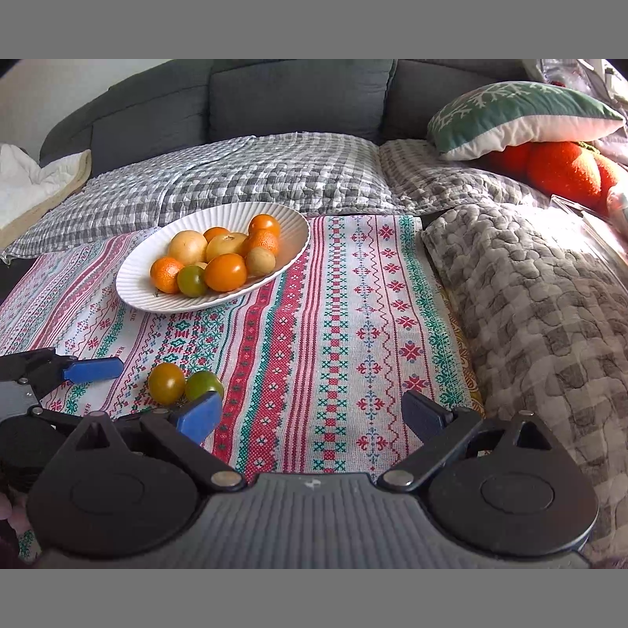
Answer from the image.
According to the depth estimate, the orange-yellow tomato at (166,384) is nineteen centimetres from the camera.
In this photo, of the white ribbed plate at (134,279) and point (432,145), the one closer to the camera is the white ribbed plate at (134,279).
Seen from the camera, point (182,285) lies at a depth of twenty-four centimetres.
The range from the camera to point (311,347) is twenty-two centimetres.
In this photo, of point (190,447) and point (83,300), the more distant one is point (83,300).
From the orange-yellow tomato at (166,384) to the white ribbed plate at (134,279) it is fifteen centimetres.
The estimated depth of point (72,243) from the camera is forty-four centimetres.
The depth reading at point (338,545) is four centimetres.
